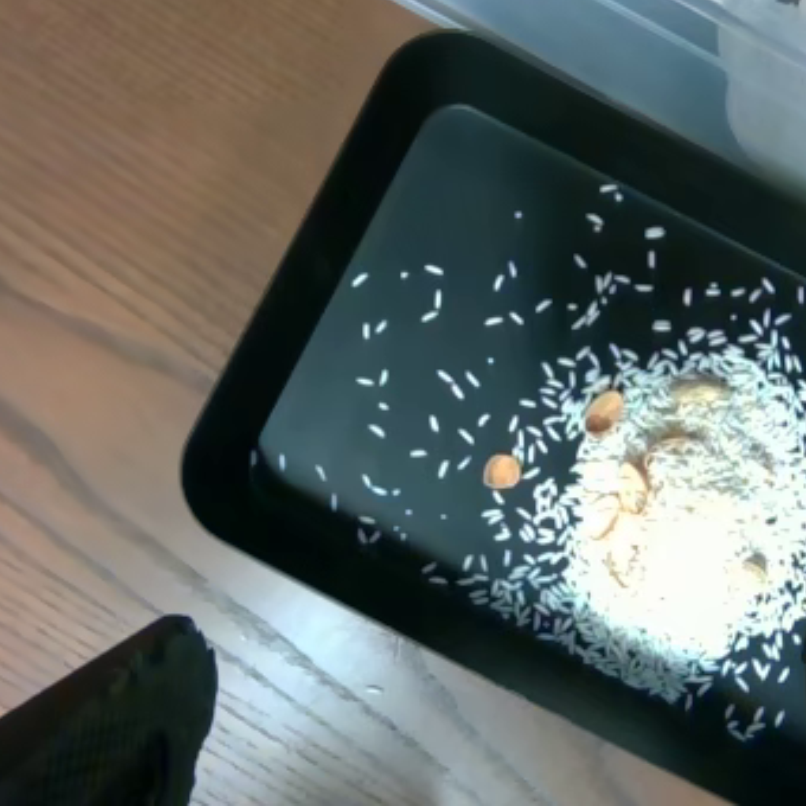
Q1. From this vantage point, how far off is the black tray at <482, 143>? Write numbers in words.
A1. Twenty-nine centimetres.

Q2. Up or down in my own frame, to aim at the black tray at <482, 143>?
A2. Up.

